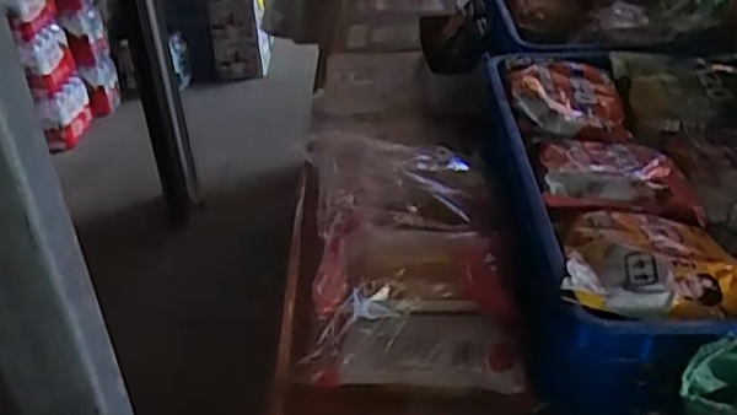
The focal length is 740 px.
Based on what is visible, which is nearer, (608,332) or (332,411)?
(608,332)

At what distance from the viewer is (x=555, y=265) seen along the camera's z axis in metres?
0.615

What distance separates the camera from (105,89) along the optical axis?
1.817 meters

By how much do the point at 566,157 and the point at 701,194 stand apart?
0.134 m

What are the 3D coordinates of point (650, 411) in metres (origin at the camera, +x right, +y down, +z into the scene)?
(0.244, 0.177, 0.639)

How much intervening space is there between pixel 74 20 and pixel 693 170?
1.397 meters

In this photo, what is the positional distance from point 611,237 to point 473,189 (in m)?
0.219

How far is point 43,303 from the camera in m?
0.446

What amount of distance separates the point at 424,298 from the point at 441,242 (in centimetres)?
7.6

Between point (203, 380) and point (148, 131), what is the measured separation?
90.8cm

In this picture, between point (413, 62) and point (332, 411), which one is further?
point (413, 62)

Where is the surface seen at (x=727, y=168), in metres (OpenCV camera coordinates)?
(0.363, -0.039, 0.747)

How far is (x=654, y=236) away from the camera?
0.655m

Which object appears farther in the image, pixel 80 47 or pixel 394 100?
pixel 80 47

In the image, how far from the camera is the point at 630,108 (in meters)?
0.875

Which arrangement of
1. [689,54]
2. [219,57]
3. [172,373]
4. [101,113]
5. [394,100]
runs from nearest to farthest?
[689,54] → [394,100] → [172,373] → [219,57] → [101,113]

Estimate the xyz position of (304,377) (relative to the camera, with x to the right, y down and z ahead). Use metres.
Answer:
(-0.060, 0.159, 0.689)

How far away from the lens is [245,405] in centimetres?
127.8

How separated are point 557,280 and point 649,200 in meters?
0.170

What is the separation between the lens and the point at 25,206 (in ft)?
1.368

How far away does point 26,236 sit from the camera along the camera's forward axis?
0.425 metres

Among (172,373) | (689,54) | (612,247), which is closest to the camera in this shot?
(612,247)

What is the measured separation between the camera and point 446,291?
0.692 metres
